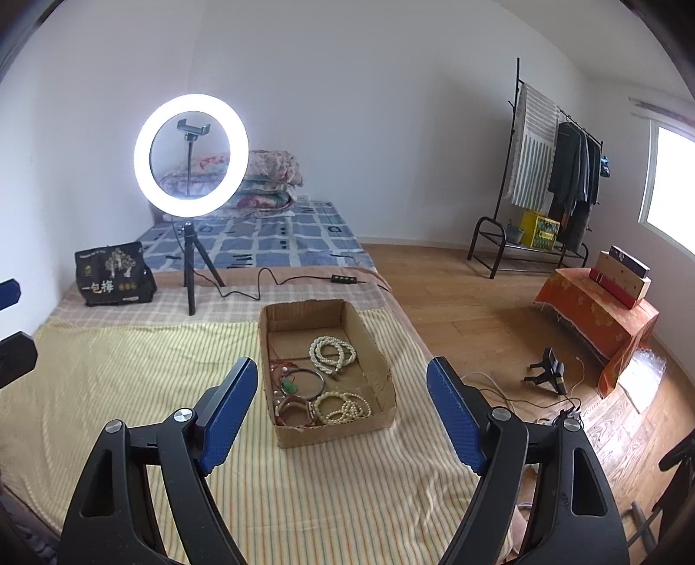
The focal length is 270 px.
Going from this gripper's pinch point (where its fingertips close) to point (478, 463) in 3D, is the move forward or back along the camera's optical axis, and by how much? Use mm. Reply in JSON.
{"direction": "back", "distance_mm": 70}

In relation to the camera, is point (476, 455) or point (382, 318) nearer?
point (476, 455)

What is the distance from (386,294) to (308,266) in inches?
10.07

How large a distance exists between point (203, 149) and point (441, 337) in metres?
1.735

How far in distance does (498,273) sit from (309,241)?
4.939ft

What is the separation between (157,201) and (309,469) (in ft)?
1.864

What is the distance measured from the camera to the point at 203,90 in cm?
119.0

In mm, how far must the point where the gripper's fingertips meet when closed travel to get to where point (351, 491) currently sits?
248

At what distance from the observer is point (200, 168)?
40.98 inches

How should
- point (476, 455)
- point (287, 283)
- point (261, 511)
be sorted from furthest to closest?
point (287, 283) > point (261, 511) > point (476, 455)

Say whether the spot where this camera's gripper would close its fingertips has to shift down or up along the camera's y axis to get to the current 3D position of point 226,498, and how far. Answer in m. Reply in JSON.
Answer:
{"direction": "down", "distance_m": 0.215}

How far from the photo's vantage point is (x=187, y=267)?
0.528 meters

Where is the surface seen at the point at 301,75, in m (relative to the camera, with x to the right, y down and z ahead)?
(-0.256, -1.352, 1.281)

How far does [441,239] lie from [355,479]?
2.065 m

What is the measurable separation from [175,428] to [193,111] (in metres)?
0.536

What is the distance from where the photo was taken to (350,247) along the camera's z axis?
1004mm

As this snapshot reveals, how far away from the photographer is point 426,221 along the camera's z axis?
1.963 m

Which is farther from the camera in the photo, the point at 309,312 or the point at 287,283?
the point at 287,283

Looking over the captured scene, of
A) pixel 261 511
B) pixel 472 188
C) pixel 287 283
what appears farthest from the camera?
pixel 472 188

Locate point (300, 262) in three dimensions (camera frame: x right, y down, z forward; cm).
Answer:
(-12.9, -8.5, 83.4)

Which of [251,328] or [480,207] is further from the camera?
[480,207]

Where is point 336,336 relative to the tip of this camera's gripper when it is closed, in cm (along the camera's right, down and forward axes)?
(-1.1, 5.4, 38.2)

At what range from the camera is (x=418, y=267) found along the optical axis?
66.39 inches

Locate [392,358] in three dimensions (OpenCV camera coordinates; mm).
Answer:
(93, 127, 477)

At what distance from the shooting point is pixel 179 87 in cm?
102.4

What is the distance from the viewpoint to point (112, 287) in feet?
1.592

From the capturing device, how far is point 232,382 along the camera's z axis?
3.66 inches
